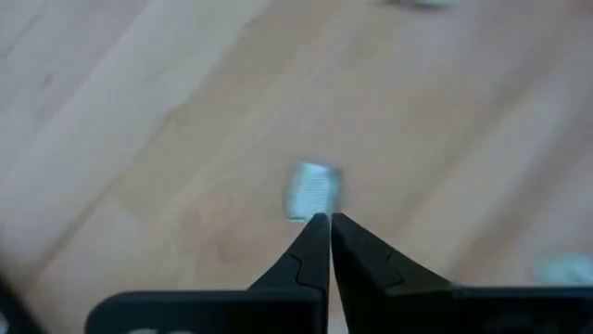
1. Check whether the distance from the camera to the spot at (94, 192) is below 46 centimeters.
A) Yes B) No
A
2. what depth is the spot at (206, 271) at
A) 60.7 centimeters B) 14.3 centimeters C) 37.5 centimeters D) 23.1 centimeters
D
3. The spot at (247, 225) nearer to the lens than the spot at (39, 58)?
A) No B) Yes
B
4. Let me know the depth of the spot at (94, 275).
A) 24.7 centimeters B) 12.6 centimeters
A
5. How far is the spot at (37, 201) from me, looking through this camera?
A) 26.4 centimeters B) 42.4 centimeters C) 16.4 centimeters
A
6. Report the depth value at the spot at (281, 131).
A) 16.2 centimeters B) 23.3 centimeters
B
